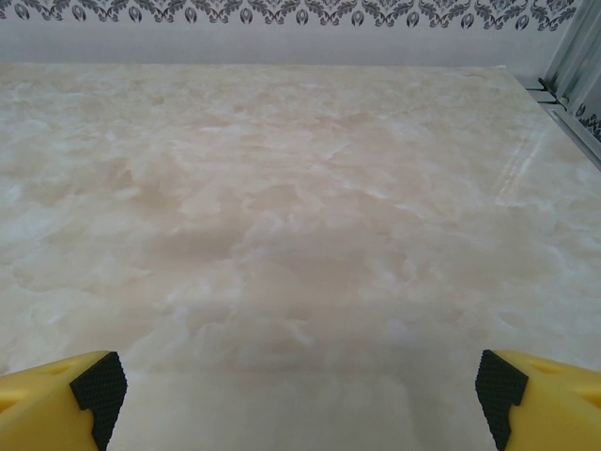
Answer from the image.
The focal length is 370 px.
Tell me the distance from the viewpoint to the point at [570, 427]. In cm, please. A rough figure will do. Answer in a sentence. Answer: I'd estimate 6cm.
How far is the point at [133, 265] away from the point at [135, 56]? In cm, please. A rough figure will do. Tell me briefly. Answer: Close to 31cm.
I want to know how far the point at [135, 56] is from the camera. In cm, please. A rough figure will do. Answer in a sentence. Answer: I'd say 42cm.
How far away from the viewer does the point at [361, 137] sit? In cm, please. A rough figure will do. Tell me briefly. Answer: Maybe 31cm.
